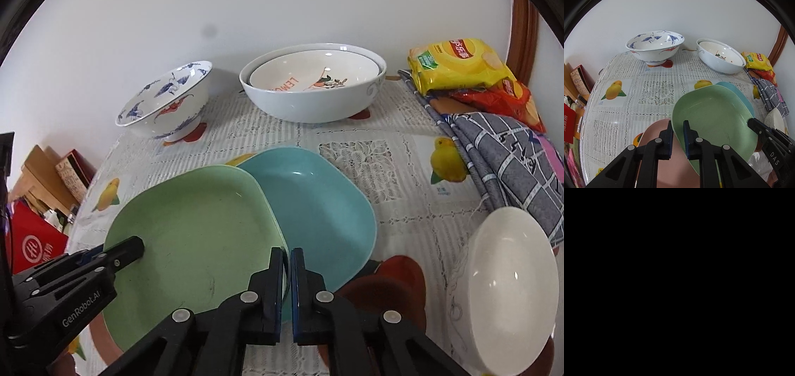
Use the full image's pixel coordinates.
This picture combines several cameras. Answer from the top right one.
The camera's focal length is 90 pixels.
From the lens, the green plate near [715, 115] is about 0.15m away.
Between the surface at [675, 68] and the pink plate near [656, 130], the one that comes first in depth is the pink plate near [656, 130].
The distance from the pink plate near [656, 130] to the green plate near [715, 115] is 0.11m.
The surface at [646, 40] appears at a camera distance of 0.26m.
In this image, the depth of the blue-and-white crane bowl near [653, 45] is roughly 0.28m.
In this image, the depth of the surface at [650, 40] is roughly 0.27m.
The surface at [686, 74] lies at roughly 0.25m from the camera.
